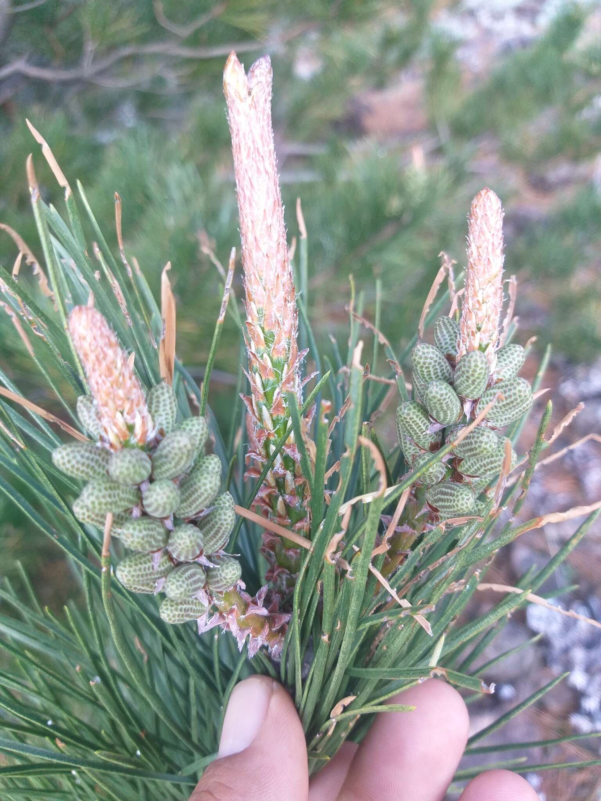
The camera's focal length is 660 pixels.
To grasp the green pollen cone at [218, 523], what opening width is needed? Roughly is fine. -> 6 mm.
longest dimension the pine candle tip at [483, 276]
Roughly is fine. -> 32 mm.
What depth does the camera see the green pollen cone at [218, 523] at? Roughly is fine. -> 114 mm.
